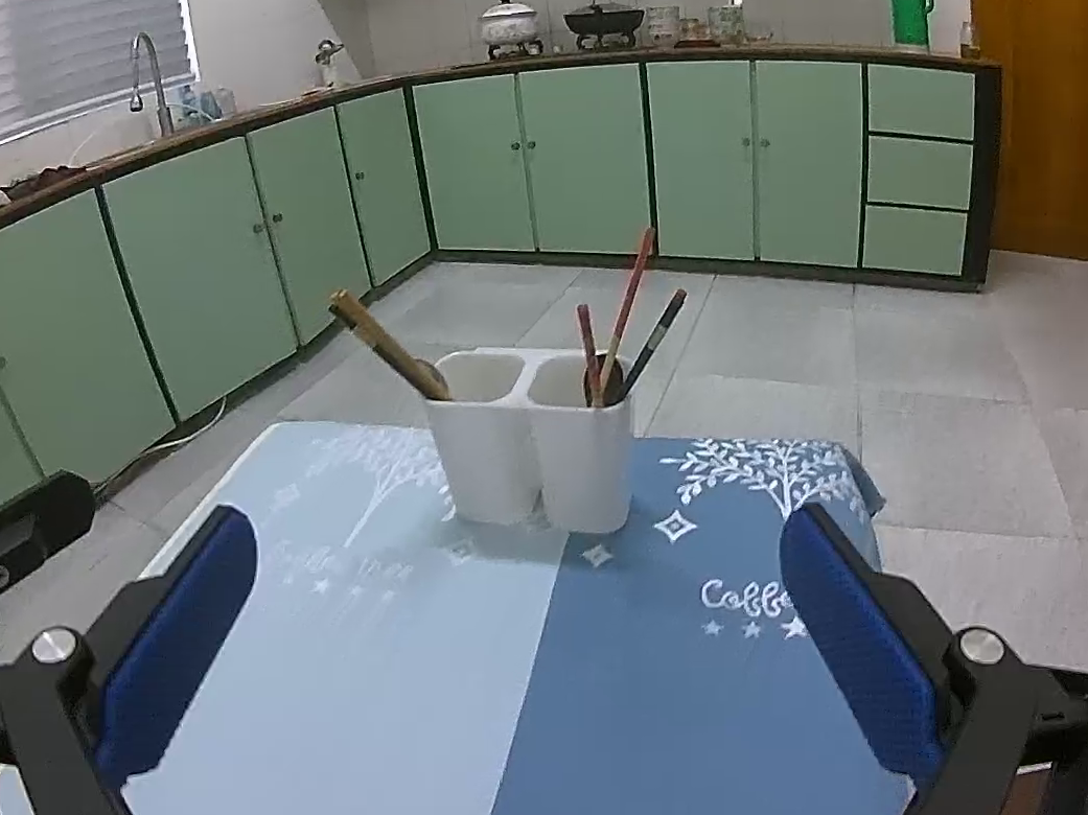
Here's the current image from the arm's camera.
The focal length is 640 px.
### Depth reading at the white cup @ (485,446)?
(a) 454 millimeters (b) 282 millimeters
a

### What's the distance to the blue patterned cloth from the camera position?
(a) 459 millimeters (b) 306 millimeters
b

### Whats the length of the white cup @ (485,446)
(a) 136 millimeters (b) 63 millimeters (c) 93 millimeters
a

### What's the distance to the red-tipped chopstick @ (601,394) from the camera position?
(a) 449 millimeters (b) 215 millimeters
a

